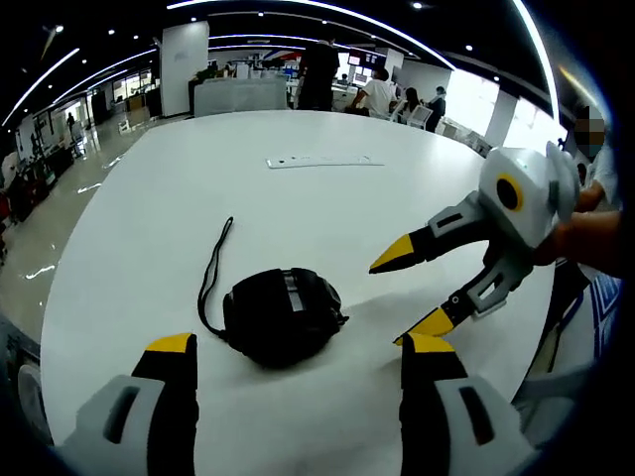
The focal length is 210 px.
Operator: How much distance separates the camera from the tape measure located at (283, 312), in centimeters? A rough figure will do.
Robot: approximately 13 centimeters
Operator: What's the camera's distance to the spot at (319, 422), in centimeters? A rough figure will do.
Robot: approximately 13 centimeters
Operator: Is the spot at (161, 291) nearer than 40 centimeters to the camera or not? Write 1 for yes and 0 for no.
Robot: 1
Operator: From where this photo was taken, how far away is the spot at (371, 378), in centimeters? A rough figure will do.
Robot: approximately 16 centimeters
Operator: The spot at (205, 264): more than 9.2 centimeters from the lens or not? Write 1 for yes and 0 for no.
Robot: 1
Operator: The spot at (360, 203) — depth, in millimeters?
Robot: approximately 345 millimeters
